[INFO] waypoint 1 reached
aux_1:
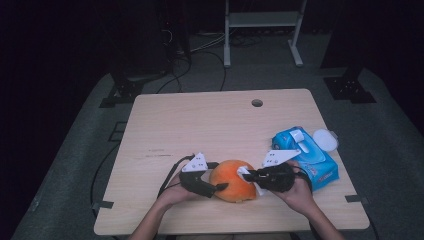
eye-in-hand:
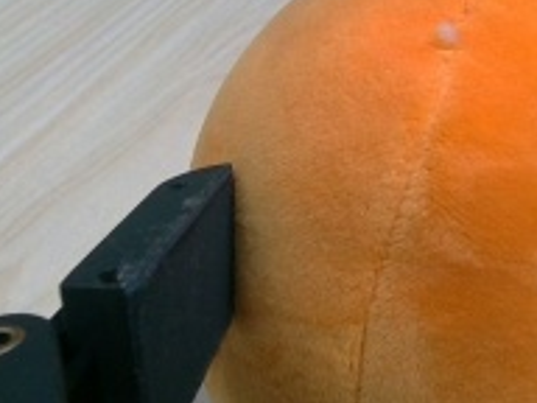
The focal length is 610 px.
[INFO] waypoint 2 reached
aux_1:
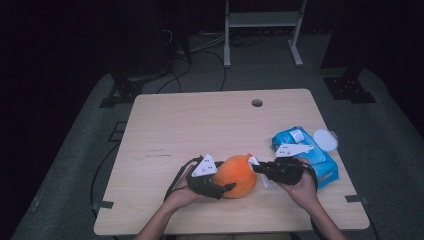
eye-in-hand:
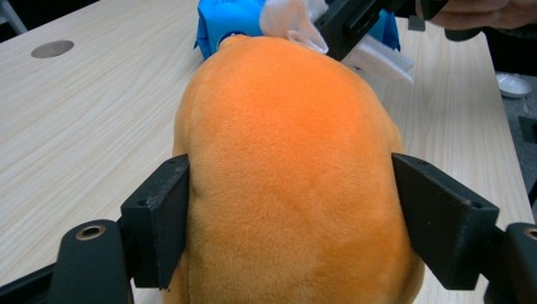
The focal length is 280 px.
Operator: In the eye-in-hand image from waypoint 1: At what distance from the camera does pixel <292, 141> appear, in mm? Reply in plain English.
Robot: The range from the camera to pixel <292, 141> is 86 mm.
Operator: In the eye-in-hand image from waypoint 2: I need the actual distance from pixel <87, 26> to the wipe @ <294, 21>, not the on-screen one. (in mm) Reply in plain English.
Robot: The real-world distance between pixel <87, 26> and the wipe @ <294, 21> is approximately 419 mm.
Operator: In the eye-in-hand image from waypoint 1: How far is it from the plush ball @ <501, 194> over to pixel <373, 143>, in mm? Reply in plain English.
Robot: Going straight from the plush ball @ <501, 194> to pixel <373, 143> covers 18 mm.
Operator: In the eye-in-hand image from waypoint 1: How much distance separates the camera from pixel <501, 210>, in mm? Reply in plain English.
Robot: The distance from the camera to pixel <501, 210> comes out to 71 mm.
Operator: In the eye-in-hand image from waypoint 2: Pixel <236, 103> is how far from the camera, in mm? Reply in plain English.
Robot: The range from the camera to pixel <236, 103> is 81 mm.
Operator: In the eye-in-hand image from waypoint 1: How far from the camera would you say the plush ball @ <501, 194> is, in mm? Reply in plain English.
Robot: The range from the camera to the plush ball @ <501, 194> is 71 mm.
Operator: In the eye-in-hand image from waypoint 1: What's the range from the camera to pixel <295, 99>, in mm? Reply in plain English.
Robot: The distance from the camera to pixel <295, 99> comes out to 87 mm.
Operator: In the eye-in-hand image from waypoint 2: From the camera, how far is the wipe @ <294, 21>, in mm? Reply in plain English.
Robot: The camera sees the wipe @ <294, 21> at a depth of 124 mm.
